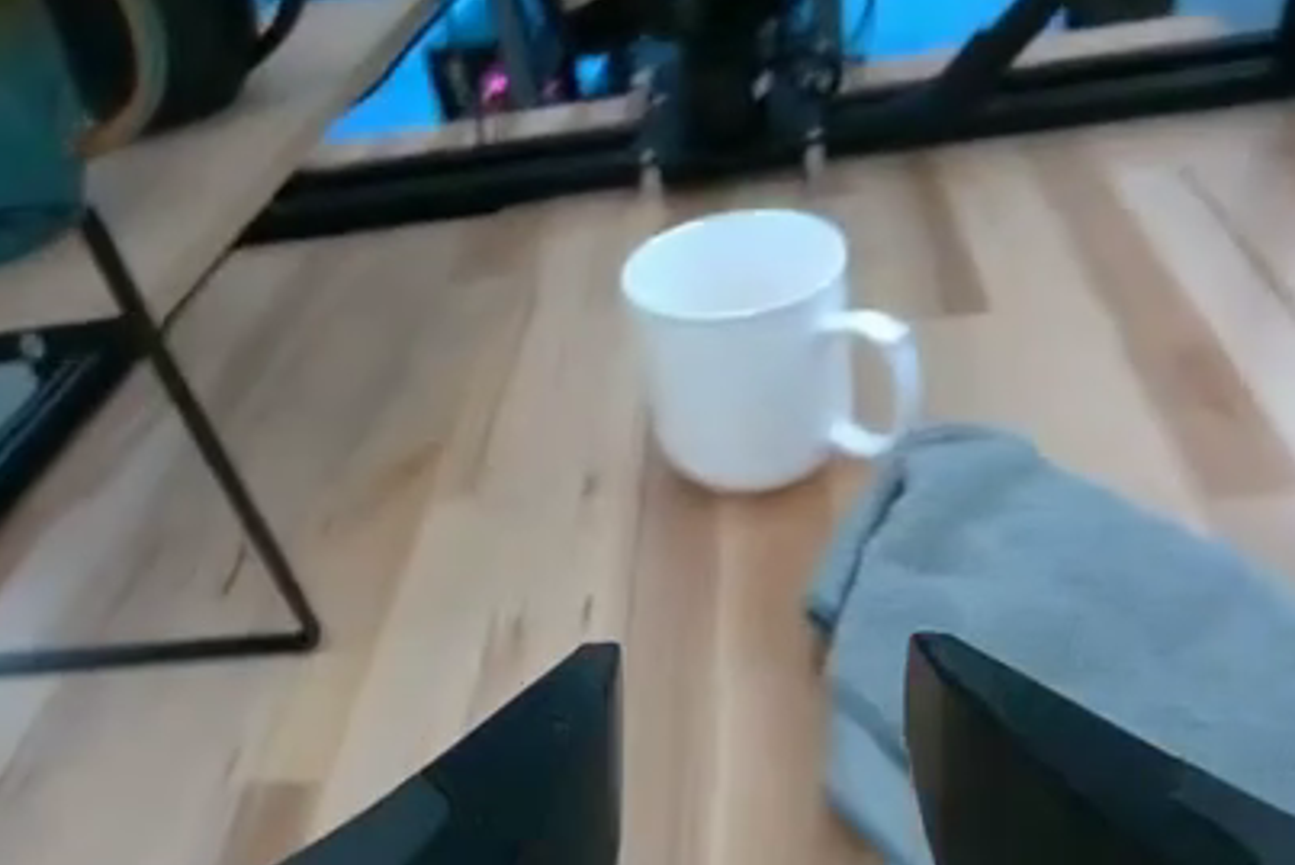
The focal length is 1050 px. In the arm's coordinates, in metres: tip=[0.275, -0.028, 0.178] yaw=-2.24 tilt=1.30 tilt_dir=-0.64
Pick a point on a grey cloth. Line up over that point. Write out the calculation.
Grey cloth: pixel (997, 554)
Spot straight below the gripper: below the picture
Offset right in the picture: about 0.084 m
Offset up in the picture: about 0.197 m
Picture right, in the arm's axes = (cos(yaw), sin(yaw)) = (cos(-2.24), sin(-2.24)) = (-0.620, -0.784)
Picture up, in the arm's axes = (-sin(yaw), cos(yaw)) = (0.784, -0.620)
Move = offset right * picture right + offset up * picture up = 0.084 * (-0.620, -0.784) + 0.197 * (0.784, -0.620) = (0.102, -0.188) m
New position = tip + move = (0.275, -0.028) + (0.102, -0.188) = (0.377, -0.216) m
Distance to move = sqrt(0.102^2 + (-0.188)^2) = 0.214 m
Lined up to begin with (within 0.02 m)? 0.214 >= 0.02, so no
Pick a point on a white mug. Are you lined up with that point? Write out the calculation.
White mug: pixel (734, 281)
Spot straight below the gripper: below the picture
Offset right in the picture: about 0.007 m
Offset up in the picture: about 0.324 m
Picture right, in the arm's axes = (cos(yaw), sin(yaw)) = (cos(-2.24), sin(-2.24)) = (-0.620, -0.784)
Picture up, in the arm's axes = (-sin(yaw), cos(yaw)) = (0.784, -0.620)
Move = offset right * picture right + offset up * picture up = 0.007 * (-0.620, -0.784) + 0.324 * (0.784, -0.620) = (0.250, -0.206) m
New position = tip + move = (0.275, -0.028) + (0.250, -0.206) = (0.525, -0.234) m
Distance to move = sqrt(0.250^2 + (-0.206)^2) = 0.324 m
Lined up (within 0.02 m)? 0.324 >= 0.02, so no
